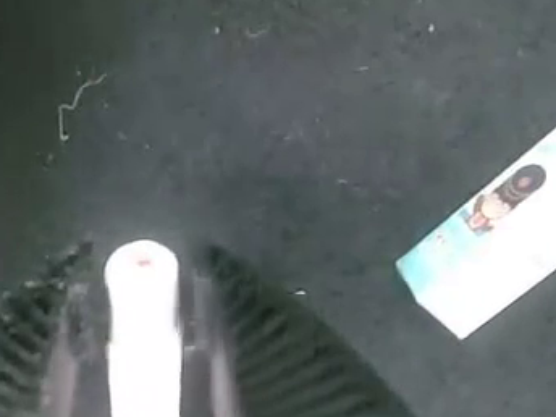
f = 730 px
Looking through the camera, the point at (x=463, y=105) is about 15.6 cm away.
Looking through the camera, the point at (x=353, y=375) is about 10.2 cm away.
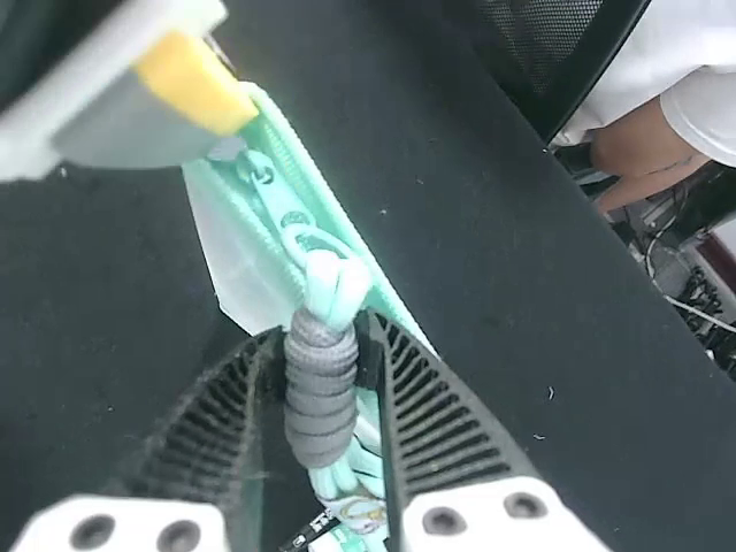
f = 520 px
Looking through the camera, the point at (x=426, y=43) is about 45.1 cm away.
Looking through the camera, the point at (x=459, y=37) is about 46.7 cm away.
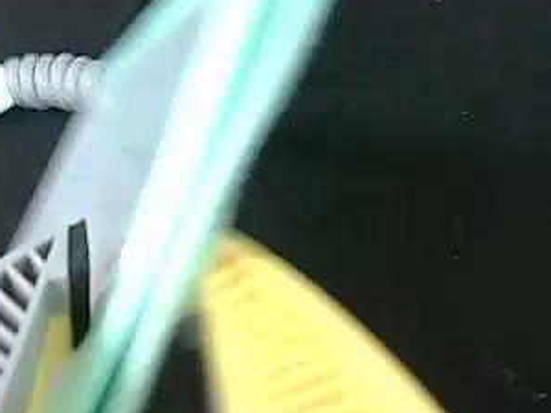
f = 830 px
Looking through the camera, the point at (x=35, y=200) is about 25.1 cm away.
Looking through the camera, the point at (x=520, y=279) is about 23.3 cm away.
